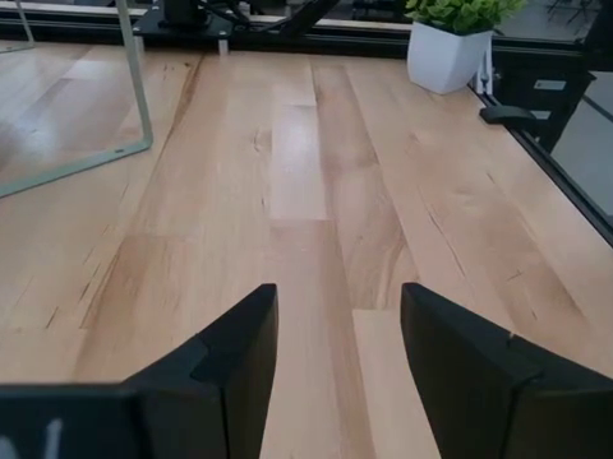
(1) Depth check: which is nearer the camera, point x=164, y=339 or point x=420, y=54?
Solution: point x=164, y=339
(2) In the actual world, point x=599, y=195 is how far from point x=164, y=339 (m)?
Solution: 2.178 meters
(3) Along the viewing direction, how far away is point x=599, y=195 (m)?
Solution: 1.863 meters
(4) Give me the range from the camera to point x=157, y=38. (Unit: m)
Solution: 0.519 meters
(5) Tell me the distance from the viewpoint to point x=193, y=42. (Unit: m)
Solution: 0.528 meters
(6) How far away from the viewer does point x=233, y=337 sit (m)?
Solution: 0.074 meters
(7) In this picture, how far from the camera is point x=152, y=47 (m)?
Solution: 0.529 meters
